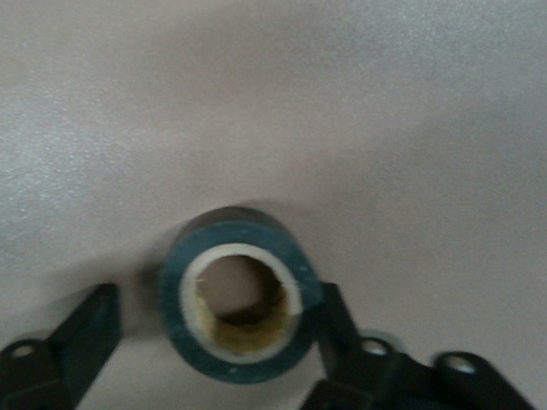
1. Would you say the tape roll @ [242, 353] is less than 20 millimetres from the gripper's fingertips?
no
